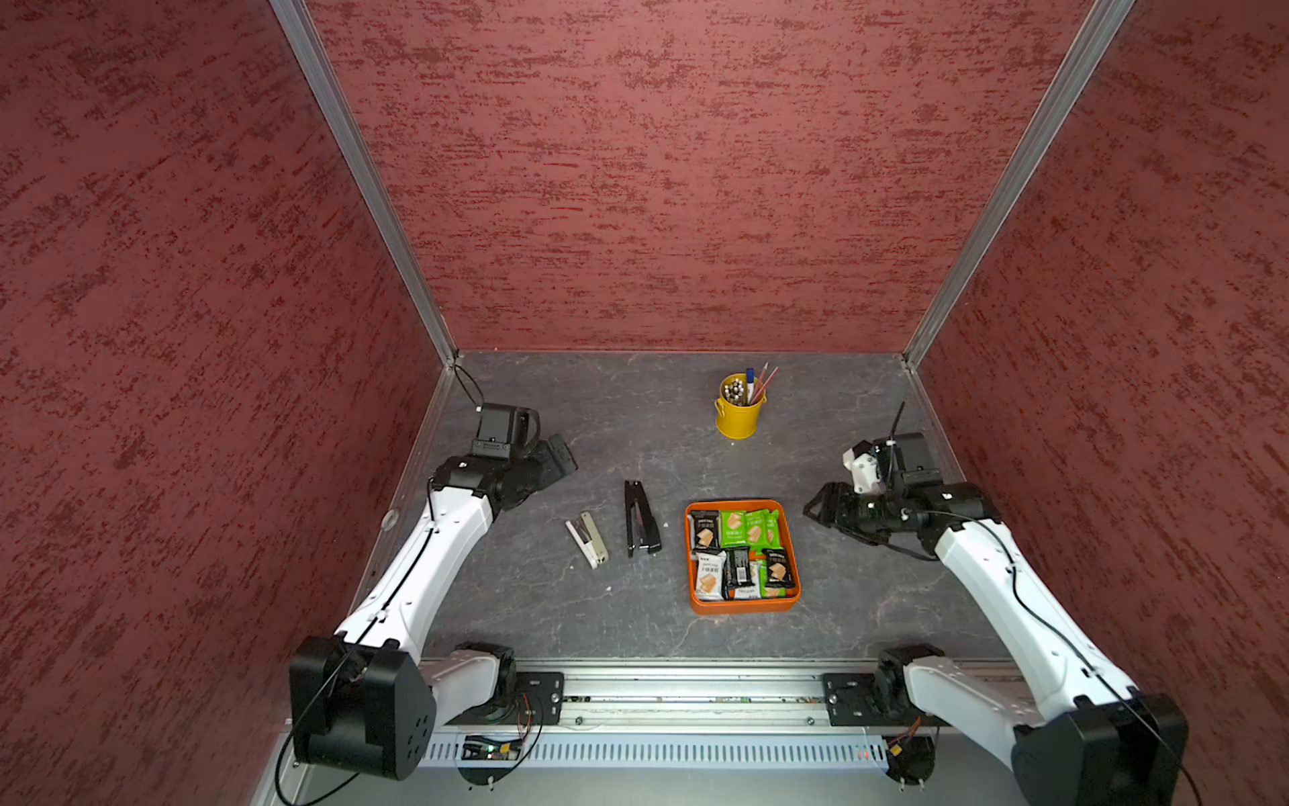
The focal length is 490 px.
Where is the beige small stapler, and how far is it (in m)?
(591, 545), 0.889 m
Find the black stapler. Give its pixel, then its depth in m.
(642, 534), 0.908 m
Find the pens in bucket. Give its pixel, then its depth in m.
(748, 389), 1.040 m
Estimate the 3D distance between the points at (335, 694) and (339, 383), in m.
0.574
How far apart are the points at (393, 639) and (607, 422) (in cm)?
71.4
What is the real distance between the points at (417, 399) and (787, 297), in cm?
89.2
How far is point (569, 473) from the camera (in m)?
0.756
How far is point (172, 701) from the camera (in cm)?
56.5
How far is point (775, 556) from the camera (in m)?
0.878
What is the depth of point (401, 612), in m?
0.431
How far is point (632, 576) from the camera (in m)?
0.881
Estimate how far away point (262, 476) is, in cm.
68.6
